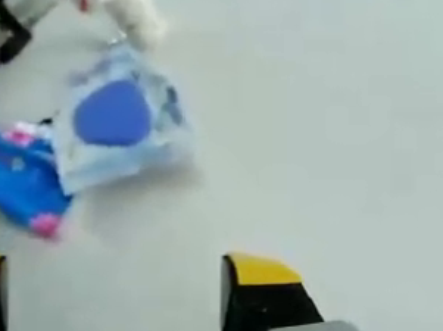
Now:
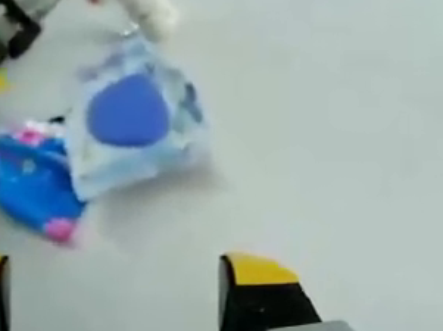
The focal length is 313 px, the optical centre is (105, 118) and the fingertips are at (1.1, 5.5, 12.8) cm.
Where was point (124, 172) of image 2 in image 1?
[108, 169]
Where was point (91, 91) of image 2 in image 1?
[79, 96]
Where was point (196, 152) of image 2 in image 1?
[177, 151]
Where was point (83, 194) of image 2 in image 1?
[69, 189]
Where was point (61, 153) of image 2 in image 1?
[48, 152]
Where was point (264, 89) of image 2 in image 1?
[244, 95]
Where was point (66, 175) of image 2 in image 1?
[54, 173]
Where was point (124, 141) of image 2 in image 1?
[109, 141]
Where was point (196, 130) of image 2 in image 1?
[176, 130]
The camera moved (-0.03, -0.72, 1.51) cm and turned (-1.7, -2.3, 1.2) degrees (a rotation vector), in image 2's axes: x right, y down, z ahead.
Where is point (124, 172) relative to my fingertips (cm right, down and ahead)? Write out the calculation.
In image 1: (108, 169)
Lens distortion: small
With the camera's turn undone = (108, 169) rotated by (1.7, 2.3, -1.2) degrees = (122, 159)
Disparity in y = 159 − 172 = -13 px
Pixels from centre = 159 − 118 = 41 px
Depth = (focal length × move down − pixels from centre × move ahead) ÷ disparity = (313 × (-0.72) − 41 × 1.51) ÷ (-13) = (-225.36 − 61.91) ÷ (-13) = -287.27 ÷ (-13) = 22.1 cm
Right of the camera = (x − centre x) × depth ÷ focal length = (124 − 105) × 22.1 ÷ 313 = 1.3 cm
Down from the camera = (y − centre y) × depth ÷ focal length = (172 − 118) × 22.1 ÷ 313 = 3.8 cm
Offset = (right, down, depth) − fingertips = (1.3, 3.8, 22.1) − (1.1, 5.5, 12.8) = (0.2, -1.7, 9.3) cm
Would the fingertips close on that exact spot? no
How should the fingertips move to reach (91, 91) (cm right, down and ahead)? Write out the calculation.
In image 1: (79, 96)
Lens distortion: small
With the camera's turn undone = (79, 96) rotated by (1.7, 2.3, -1.2) degrees = (91, 87)
Disparity in y = 87 − 91 = -4 px, too small to triangulate
Estimated depth ≈ 35.2 cm
Right of the camera ≈ -1.5 cm
Down from the camera ≈ -2.9 cm
Offset = (right, down, depth) − fingertips = (-1.5, -2.9, 35.2) − (1.1, 5.5, 12.8) = (-2.6, -8.4, 22.4) cm
Would the fingertips close on that exact spot? no
